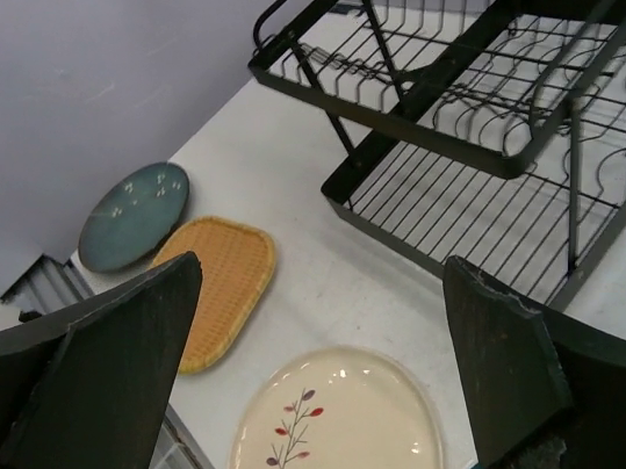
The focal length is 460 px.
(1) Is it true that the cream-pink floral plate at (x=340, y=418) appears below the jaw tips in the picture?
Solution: Yes.
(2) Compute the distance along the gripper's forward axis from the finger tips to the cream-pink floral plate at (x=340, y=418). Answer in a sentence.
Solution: Counting only the direction the gripper points, the cream-pink floral plate at (x=340, y=418) is ahead of the jaw tips by 4.2 cm.
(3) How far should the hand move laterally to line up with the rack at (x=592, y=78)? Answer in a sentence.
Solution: I need to move sideways to line up with the rack at (x=592, y=78), and the move is 14.4 cm to the right.
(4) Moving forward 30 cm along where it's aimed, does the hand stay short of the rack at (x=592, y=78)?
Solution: No.
